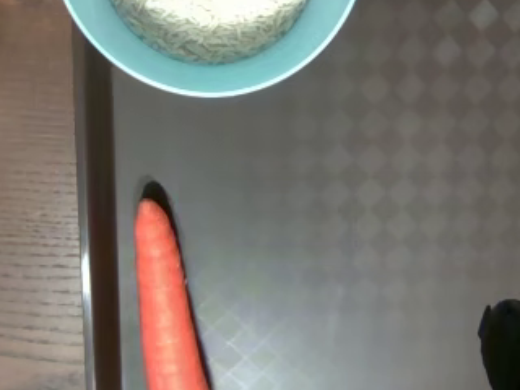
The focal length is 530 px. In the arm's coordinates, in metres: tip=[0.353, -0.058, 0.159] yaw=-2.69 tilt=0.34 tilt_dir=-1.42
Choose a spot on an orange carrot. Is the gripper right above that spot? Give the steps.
Orange carrot: pixel (177, 385)
Where the gripper would land: (201, 164)
Error right in the picture ≈ -0.012 m
Error up in the picture ≈ -0.103 m
Picture right, in the arm's axes = (cos(yaw), sin(yaw)) = (cos(-2.69), sin(-2.69)) = (-0.900, -0.436)
Picture up, in the arm's axes = (-sin(yaw), cos(yaw)) = (0.436, -0.900)
Move = error right × picture right + error up × picture up = -0.012 × (-0.900, -0.436) + (-0.103) × (0.436, -0.900) = (-0.034, 0.098) m
Target = tip + move = (0.353, -0.058) + (-0.034, 0.098) = (0.319, 0.040) m
Length of the move = √((-0.034)² + 0.098²) = 0.104 m
Lined up (within 0.02 m)? 0.104 ≥ 0.02, so no
